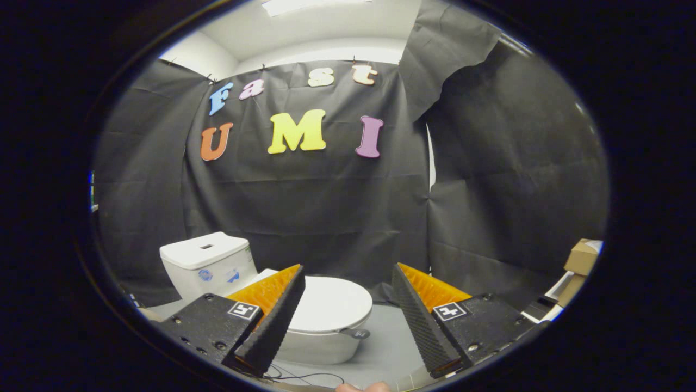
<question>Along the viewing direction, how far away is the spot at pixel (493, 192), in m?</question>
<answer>Close to 0.498 meters.</answer>
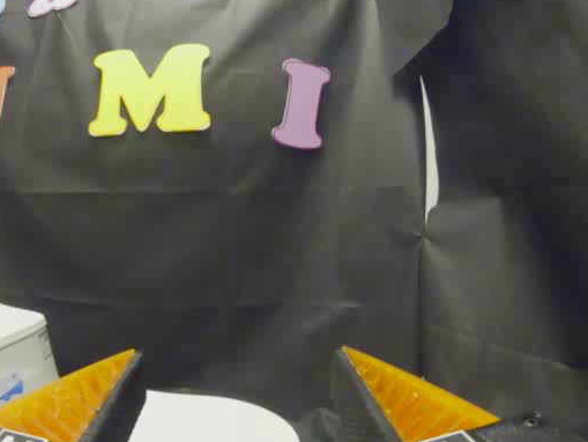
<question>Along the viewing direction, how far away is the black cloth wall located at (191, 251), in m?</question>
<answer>Close to 1.042 meters.</answer>
